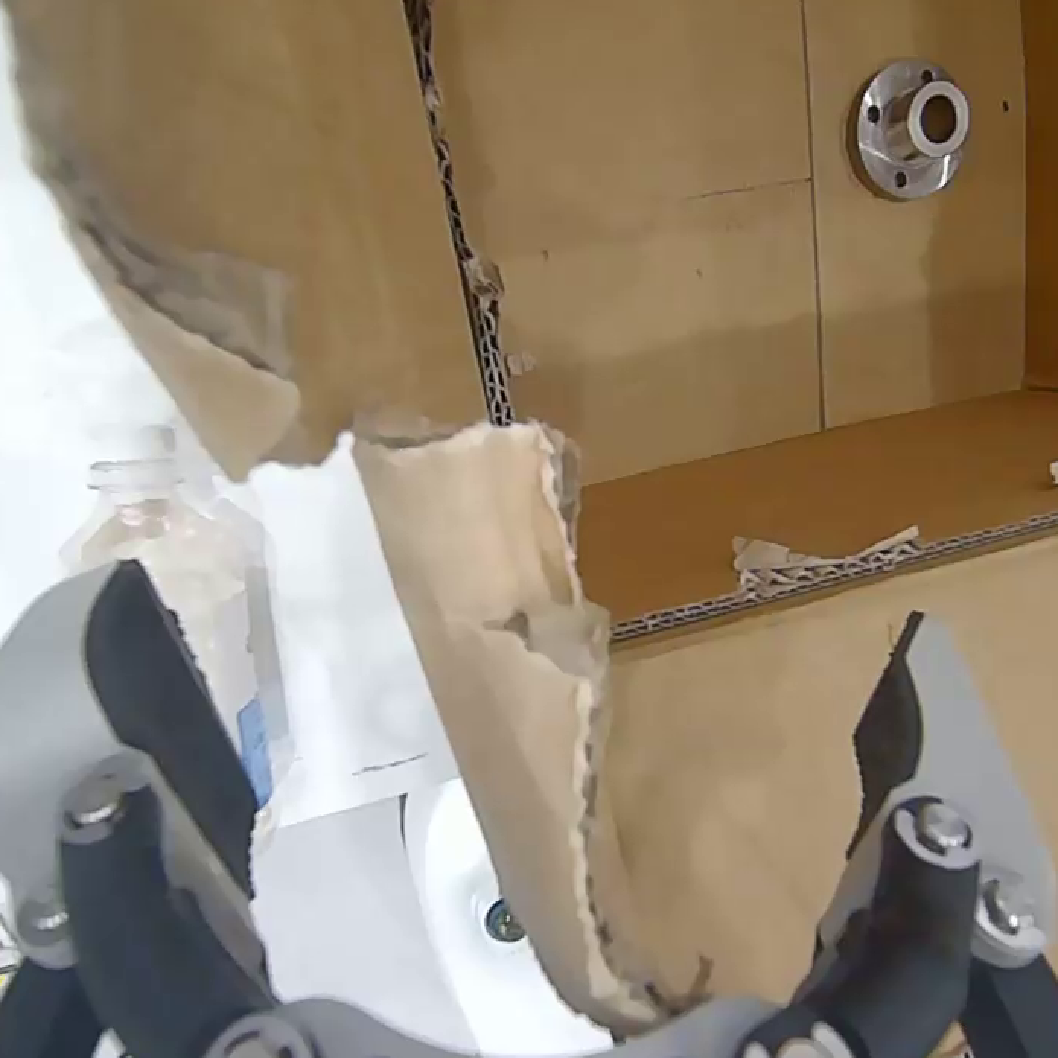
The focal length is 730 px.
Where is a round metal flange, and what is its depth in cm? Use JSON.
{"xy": [909, 133], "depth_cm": 29.9}
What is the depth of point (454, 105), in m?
0.274
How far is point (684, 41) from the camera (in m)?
0.285
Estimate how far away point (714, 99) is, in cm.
29.5
